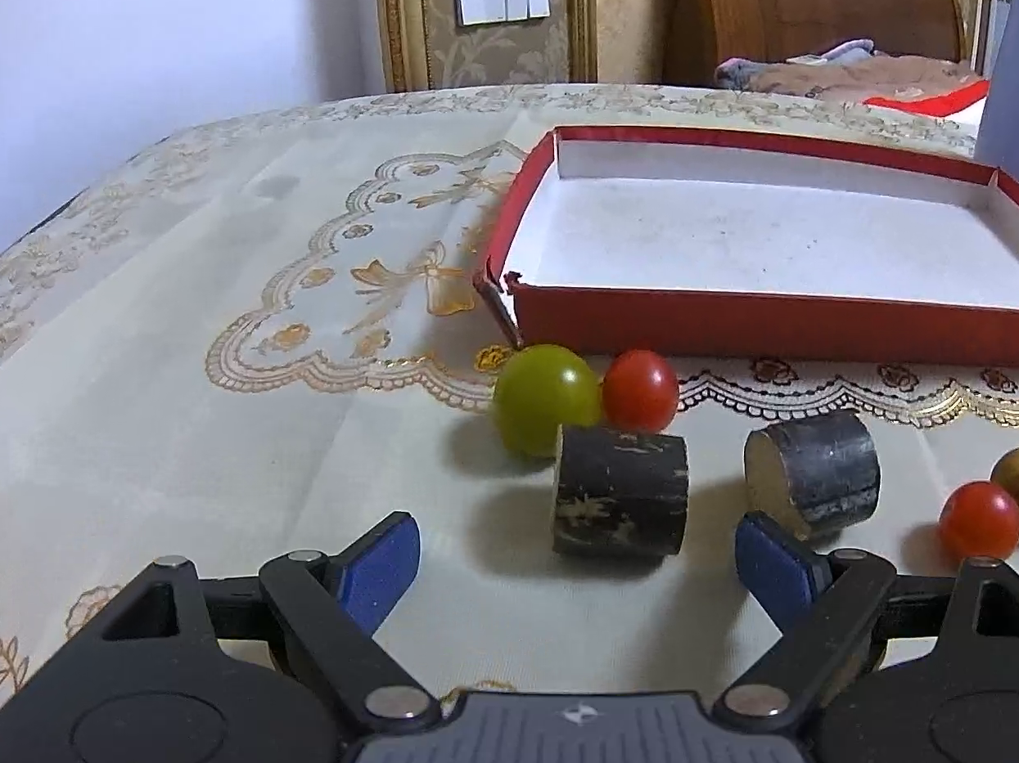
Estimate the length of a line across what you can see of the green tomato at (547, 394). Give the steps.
True size ≈ 3.3 cm
Opposite edges: (499, 431), (587, 365)
Size in pixels = sqrt((587 - 499)^2 + (431 - 365)^2) = 110 px
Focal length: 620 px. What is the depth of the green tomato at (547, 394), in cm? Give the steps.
Depth = focal length * true size / size in pixels = 620 * 3.3 / 110 = 18.6 cm
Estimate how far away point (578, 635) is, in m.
0.145
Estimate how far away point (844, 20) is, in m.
1.388
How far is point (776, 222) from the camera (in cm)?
32.9
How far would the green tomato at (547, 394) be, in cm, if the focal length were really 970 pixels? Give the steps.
Depth = focal length * true size / size in pixels = 970 * 3.3 / 110 = 29.1 cm
